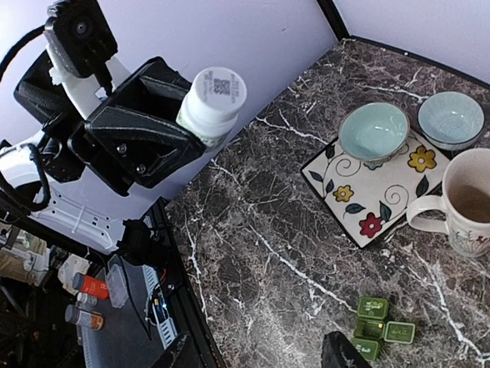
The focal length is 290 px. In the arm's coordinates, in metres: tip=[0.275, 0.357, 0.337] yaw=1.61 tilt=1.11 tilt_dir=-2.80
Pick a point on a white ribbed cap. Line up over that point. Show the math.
White ribbed cap: pixel (217, 93)
Where the gripper would land: (384, 351)
Error right in the picture ≈ 0.003 m
Error up in the picture ≈ 0.095 m
Picture right, in the arm's axes = (cos(yaw), sin(yaw)) = (cos(1.61), sin(1.61)) = (-0.039, 0.999)
Picture up, in the arm's axes = (-sin(yaw), cos(yaw)) = (-0.999, -0.039)
Move = error right × picture right + error up × picture up = 0.003 × (-0.039, 0.999) + 0.095 × (-0.999, -0.039) = (-0.095, -0.001) m
Goal = tip + move = (0.275, 0.357) + (-0.095, -0.001) = (0.180, 0.356) m
Distance to move = √((-0.095)² + (-0.001)²) = 0.095 m
Lined up already (within 0.02 m)? 0.095 ≥ 0.02, so no
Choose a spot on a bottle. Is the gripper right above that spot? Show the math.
Bottle: pixel (208, 113)
Where the gripper would land: (384, 351)
Error right in the picture ≈ -0.003 m
Error up in the picture ≈ 0.087 m
Picture right, in the arm's axes = (cos(yaw), sin(yaw)) = (cos(1.61), sin(1.61)) = (-0.039, 0.999)
Picture up, in the arm's axes = (-sin(yaw), cos(yaw)) = (-0.999, -0.039)
Move = error right × picture right + error up × picture up = -0.003 × (-0.039, 0.999) + 0.087 × (-0.999, -0.039) = (-0.087, -0.006) m
Goal = tip + move = (0.275, 0.357) + (-0.087, -0.006) = (0.188, 0.351) m
Distance to move = √((-0.087)² + (-0.006)²) = 0.087 m
Lined up (within 0.02 m)? 0.087 ≥ 0.02, so no
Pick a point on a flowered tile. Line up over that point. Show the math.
Flowered tile: pixel (367, 196)
Where the gripper would land: (384, 351)
Error right in the picture ≈ 0.015 m, ignoring height (the point only appears left of the landing spot because of the viewpoint)
Error up in the picture ≈ 0.242 m
Picture right, in the arm's axes = (cos(yaw), sin(yaw)) = (cos(1.61), sin(1.61)) = (-0.039, 0.999)
Picture up, in the arm's axes = (-sin(yaw), cos(yaw)) = (-0.999, -0.039)
Move = error right × picture right + error up × picture up = 0.015 × (-0.039, 0.999) + 0.242 × (-0.999, -0.039) = (-0.242, 0.006) m
Goal = tip + move = (0.275, 0.357) + (-0.242, 0.006) = (0.033, 0.363) m
Distance to move = √((-0.242)² + 0.006²) = 0.242 m
Lined up already (within 0.02 m)? 0.242 ≥ 0.02, so no
